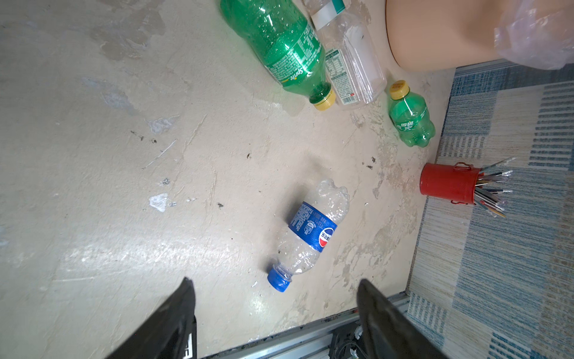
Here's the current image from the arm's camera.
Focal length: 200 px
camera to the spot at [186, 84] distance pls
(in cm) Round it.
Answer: I'd estimate 20 centimeters.
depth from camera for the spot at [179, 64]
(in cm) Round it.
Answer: About 19 centimeters from the camera.
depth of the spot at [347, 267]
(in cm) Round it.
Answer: Close to 41 centimeters.
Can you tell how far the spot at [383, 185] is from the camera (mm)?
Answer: Around 458 millimeters.
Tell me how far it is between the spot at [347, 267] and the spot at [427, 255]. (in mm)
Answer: My estimate is 410 millimeters.
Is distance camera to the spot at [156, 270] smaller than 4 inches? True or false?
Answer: False.
